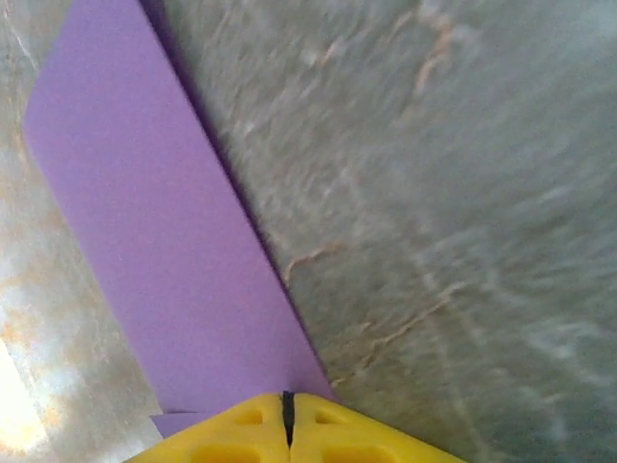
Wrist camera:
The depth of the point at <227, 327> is 10 centimetres.
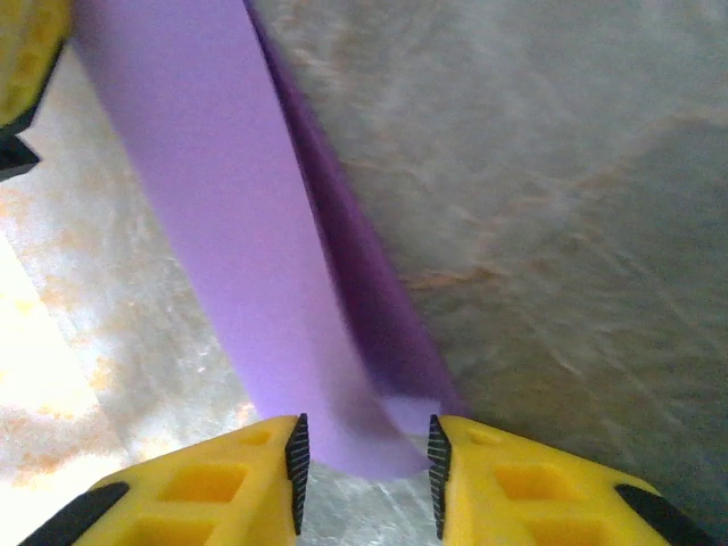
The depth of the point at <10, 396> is 59 centimetres.
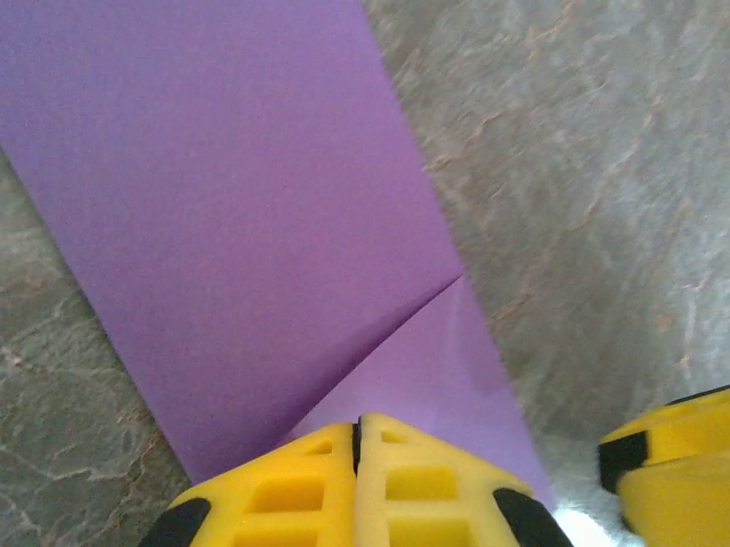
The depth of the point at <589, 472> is 17 centimetres.
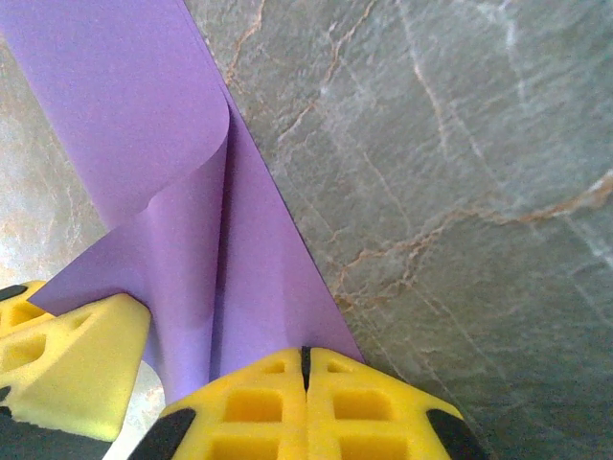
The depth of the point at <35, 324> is 11 centimetres.
